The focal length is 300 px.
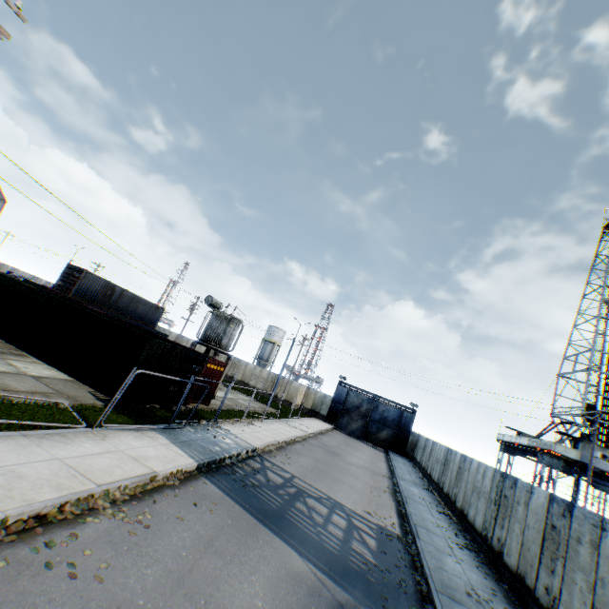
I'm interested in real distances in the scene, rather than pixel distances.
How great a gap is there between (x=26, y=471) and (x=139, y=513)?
2397mm

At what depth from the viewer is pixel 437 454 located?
26.2 metres

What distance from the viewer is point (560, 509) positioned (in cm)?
888

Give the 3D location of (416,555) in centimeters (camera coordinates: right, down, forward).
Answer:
(381, 854, 1037)

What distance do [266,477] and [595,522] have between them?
32.5 ft

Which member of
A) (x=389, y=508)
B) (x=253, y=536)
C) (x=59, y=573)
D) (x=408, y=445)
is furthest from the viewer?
(x=408, y=445)

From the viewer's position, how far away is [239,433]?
53.9ft

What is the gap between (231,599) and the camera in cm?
532

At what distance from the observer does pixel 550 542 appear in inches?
350

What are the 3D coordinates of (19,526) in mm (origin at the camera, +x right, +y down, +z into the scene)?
(-4702, 3666, 5023)

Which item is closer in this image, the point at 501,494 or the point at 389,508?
the point at 501,494

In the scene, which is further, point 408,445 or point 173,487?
point 408,445

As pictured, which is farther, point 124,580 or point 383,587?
point 383,587

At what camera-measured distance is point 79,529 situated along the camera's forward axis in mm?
5504

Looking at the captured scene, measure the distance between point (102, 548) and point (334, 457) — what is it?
60.9ft

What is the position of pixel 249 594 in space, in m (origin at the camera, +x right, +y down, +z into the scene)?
(-1.01, 5.35, 5.62)

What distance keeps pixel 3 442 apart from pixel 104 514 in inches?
118

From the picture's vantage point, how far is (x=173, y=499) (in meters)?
7.77

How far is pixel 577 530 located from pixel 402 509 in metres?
8.81

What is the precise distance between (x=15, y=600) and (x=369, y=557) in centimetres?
837

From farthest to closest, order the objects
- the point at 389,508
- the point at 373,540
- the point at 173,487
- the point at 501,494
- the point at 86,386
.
the point at 389,508, the point at 86,386, the point at 501,494, the point at 373,540, the point at 173,487

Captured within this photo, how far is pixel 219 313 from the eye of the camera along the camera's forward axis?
24.1 meters

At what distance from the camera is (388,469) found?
84.8 ft
